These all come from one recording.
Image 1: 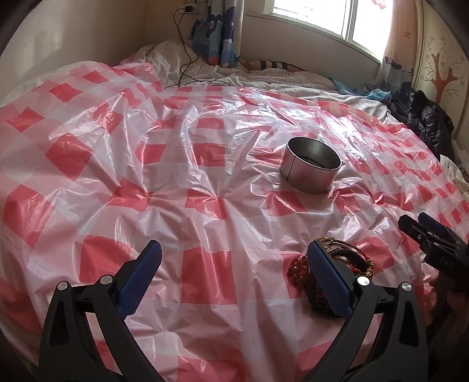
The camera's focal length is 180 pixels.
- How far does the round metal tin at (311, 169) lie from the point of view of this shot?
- approximately 24.5 cm
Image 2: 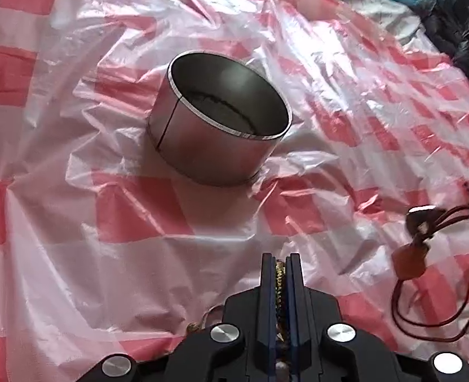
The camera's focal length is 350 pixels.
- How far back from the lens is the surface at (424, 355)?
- approximately 20.2 cm
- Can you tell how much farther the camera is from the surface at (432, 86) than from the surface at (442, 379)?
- approximately 69.4 cm
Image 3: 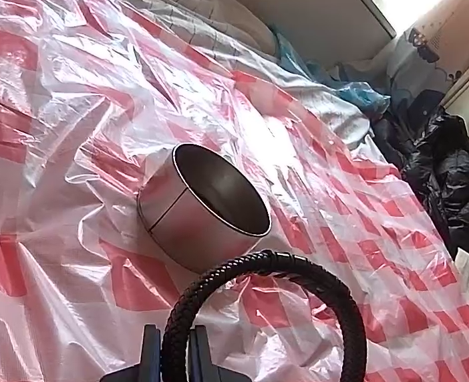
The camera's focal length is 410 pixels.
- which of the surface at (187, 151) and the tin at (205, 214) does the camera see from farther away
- the surface at (187, 151)
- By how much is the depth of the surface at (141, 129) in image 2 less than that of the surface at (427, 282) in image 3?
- 52.1 cm
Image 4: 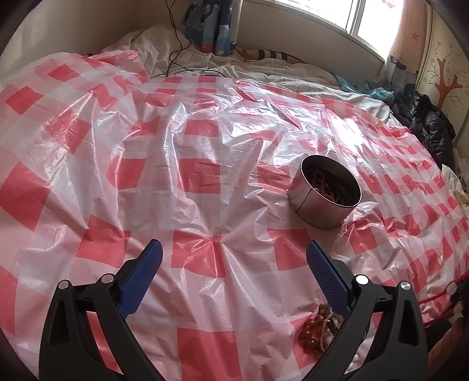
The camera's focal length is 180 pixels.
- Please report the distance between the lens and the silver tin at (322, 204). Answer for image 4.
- approximately 19.4 cm
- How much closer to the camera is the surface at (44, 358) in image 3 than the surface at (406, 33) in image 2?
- 74.5 cm
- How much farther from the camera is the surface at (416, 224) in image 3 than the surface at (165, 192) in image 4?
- 72.0 cm
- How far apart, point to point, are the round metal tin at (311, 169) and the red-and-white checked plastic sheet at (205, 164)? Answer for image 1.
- approximately 16.5 cm
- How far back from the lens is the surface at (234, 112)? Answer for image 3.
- approximately 64.2 cm
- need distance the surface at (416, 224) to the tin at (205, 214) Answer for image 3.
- approximately 79.4 cm
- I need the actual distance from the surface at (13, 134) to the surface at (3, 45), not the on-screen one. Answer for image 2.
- approximately 8.5 cm
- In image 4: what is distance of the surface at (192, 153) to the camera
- approximately 25.4 cm
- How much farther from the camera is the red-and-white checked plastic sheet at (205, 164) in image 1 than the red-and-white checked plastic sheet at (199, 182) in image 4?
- 5.9 cm
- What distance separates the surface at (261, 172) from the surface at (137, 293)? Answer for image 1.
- approximately 25.0 cm
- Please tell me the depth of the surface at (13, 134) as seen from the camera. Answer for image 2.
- approximately 19.5 cm
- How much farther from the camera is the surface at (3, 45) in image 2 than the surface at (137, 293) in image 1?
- 14.1 cm
